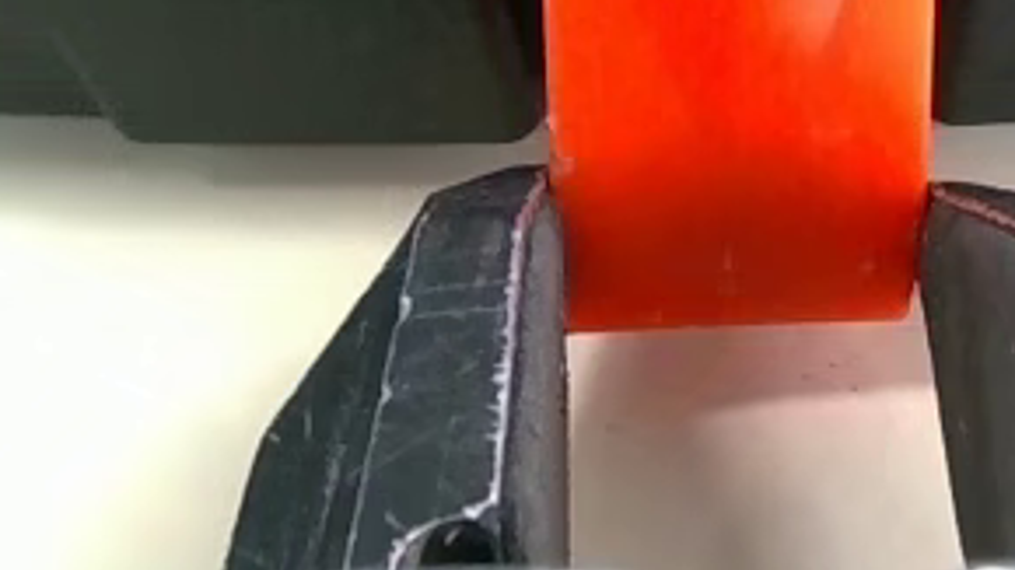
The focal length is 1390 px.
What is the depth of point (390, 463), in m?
0.066
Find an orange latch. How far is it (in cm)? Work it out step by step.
Pixel: (736, 43)
Opposite edges: (545, 56), (934, 52)
Size in pixels = √((934 - 545)² + (56 - 52)²) = 389 px
Real size ≈ 2.7 cm
Distance from the camera = focal length × real size / size in pixels = 1390 × 2.7 / 389 = 9.6 cm
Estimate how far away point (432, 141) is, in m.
0.121
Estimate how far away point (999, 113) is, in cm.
11.7
